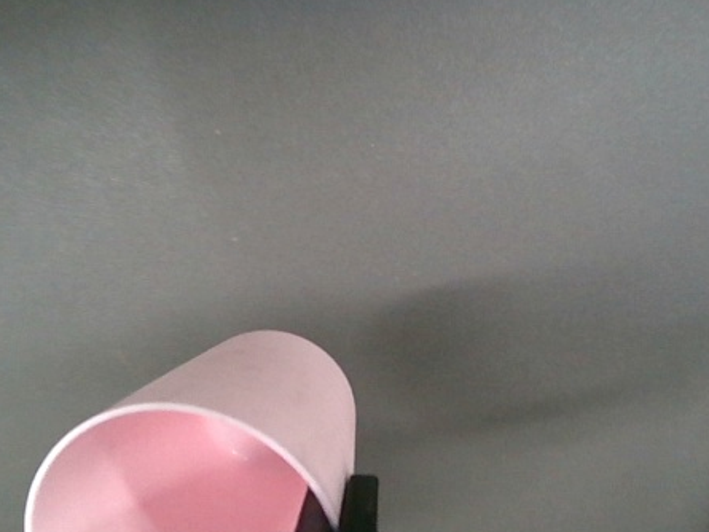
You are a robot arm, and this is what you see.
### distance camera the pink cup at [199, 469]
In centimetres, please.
21.7

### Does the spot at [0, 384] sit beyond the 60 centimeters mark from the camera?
no

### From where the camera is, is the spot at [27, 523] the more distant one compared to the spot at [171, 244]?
no

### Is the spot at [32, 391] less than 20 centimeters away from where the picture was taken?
no

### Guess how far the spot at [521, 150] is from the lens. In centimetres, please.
26.0

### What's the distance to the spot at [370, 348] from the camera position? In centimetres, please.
27.9

